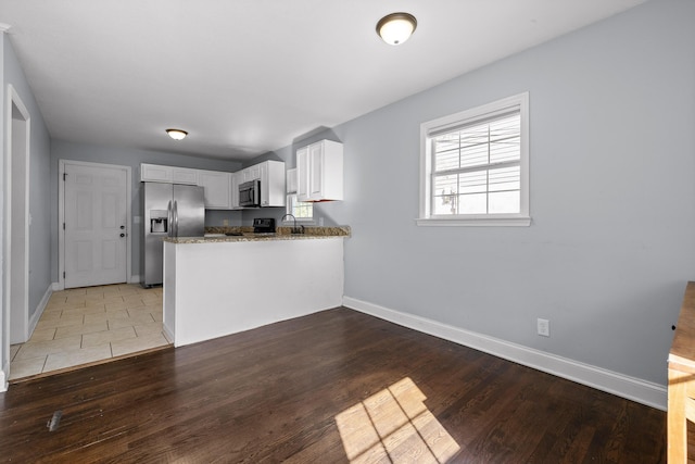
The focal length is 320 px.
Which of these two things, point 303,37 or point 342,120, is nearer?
point 303,37

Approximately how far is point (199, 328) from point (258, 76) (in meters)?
2.33

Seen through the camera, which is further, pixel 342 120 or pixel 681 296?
pixel 342 120

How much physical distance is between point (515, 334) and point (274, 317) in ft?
7.50

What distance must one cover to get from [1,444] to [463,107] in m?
3.66

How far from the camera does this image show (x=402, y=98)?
11.0ft

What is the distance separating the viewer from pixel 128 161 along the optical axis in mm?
5629

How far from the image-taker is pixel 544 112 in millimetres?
2355

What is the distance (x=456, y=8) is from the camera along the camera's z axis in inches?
77.9

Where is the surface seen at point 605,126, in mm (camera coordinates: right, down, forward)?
(1669, -682, 2082)

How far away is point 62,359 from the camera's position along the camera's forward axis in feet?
8.14

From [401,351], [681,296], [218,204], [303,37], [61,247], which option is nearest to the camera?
[681,296]

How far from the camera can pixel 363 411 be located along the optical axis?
1.85 m

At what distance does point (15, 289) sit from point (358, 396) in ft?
9.91

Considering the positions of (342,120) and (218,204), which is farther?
(218,204)

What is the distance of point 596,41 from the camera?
2117mm

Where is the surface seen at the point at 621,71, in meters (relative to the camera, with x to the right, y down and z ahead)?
(1.72, -1.01, 2.02)

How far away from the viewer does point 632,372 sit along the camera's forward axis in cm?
199

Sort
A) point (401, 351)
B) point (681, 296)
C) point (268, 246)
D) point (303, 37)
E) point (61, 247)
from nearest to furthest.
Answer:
point (681, 296)
point (303, 37)
point (401, 351)
point (268, 246)
point (61, 247)

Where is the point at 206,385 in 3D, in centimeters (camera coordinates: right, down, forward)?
(-93, 102, 213)

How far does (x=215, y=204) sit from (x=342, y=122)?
3.43 metres

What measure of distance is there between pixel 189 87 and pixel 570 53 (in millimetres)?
3207

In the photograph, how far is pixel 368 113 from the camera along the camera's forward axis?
3.79 m
